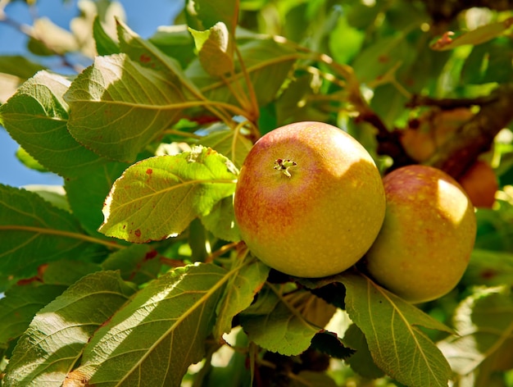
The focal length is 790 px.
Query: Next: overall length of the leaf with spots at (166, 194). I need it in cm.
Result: Estimated 7.0 centimetres.
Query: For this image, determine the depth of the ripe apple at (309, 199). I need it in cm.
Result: 35.2 centimetres from the camera.
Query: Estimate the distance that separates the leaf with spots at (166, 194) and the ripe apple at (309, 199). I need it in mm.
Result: That's roughly 71 millimetres.
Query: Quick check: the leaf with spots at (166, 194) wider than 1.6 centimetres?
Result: Yes
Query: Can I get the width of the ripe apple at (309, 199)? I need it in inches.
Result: roughly 2.8 inches
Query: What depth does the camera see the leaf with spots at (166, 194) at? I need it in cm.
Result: About 37.7 centimetres from the camera.
